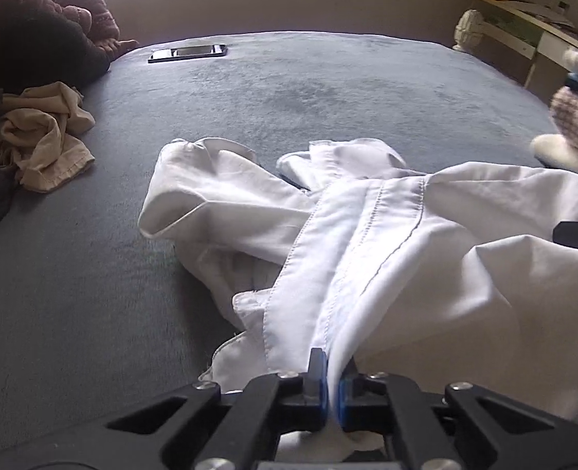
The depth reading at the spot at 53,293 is 28.0 cm.
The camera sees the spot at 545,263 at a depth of 17.2 cm.
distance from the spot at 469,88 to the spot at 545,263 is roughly 65.8 cm
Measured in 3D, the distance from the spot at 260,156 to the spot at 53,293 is 26.0 cm.
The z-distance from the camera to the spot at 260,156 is 43.0 cm.
